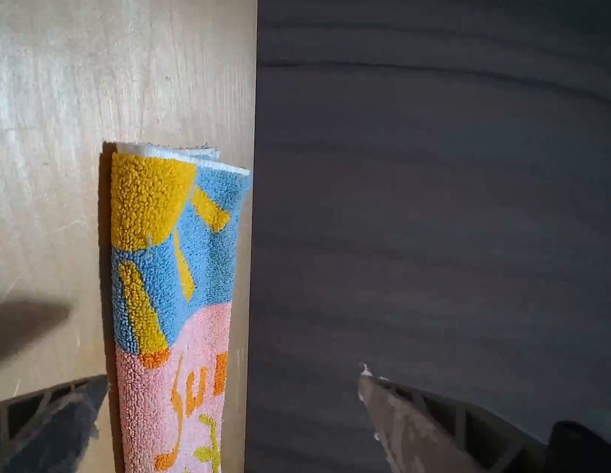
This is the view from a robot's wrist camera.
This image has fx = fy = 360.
Operator: Depth reading at the spot at pixel (x=500, y=332)? Answer in a sentence.
Robot: The estimated depth of the spot at pixel (x=500, y=332) from the camera is 99.4 cm.
Operator: Depth-wise, how much farther is the spot at pixel (x=383, y=288) than the spot at pixel (x=477, y=453)? Answer in a sentence.
Robot: How much farther the spot at pixel (x=383, y=288) is than the spot at pixel (x=477, y=453) from the camera: 93.8 cm.
Operator: Give the depth of the spot at pixel (x=342, y=141) relative to the camera. Answer in a sentence.
Robot: The estimated depth of the spot at pixel (x=342, y=141) from the camera is 91.5 cm.
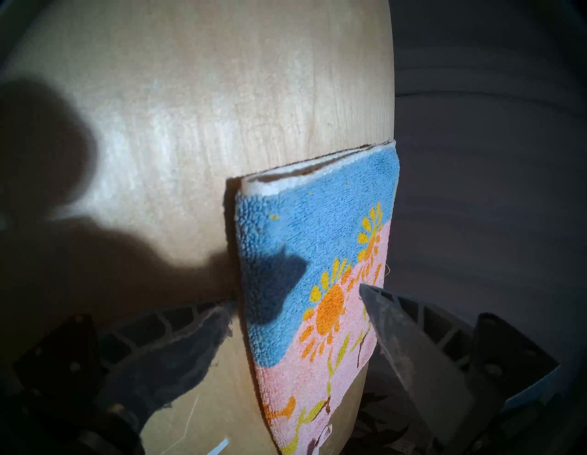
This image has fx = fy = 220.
Operator: Depth reading at the spot at pixel (x=328, y=64)? Answer in a sentence.
Robot: The estimated depth of the spot at pixel (x=328, y=64) from the camera is 14.3 cm.
Operator: Depth-wise, how much farther is the spot at pixel (x=379, y=178) than the spot at pixel (x=282, y=156)? Answer in a sentence.
Robot: How much farther the spot at pixel (x=379, y=178) is than the spot at pixel (x=282, y=156) from the camera: 10.8 cm.
Operator: Give the depth of the spot at pixel (x=178, y=293) relative to the camera. Answer in a sentence.
Robot: The estimated depth of the spot at pixel (x=178, y=293) from the camera is 8.9 cm.
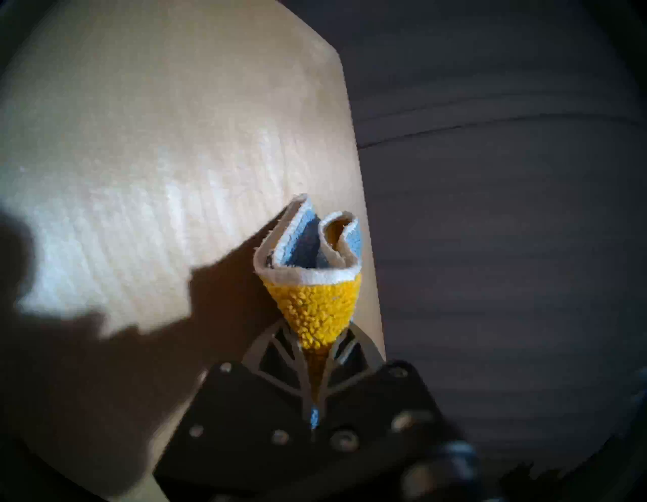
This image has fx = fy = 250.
Operator: Depth reading at the spot at pixel (x=127, y=271)? Answer in a sentence.
Robot: The estimated depth of the spot at pixel (x=127, y=271) from the camera is 8.9 cm.
Operator: Depth-wise, how much farther is the spot at pixel (x=392, y=250) than the spot at pixel (x=97, y=346)? Answer in a sentence.
Robot: How much farther the spot at pixel (x=392, y=250) is than the spot at pixel (x=97, y=346) from the camera: 85.9 cm.
Operator: Give the depth of the spot at pixel (x=199, y=412) relative to the camera. Answer in a sentence.
Robot: The estimated depth of the spot at pixel (x=199, y=412) from the camera is 6.0 cm.
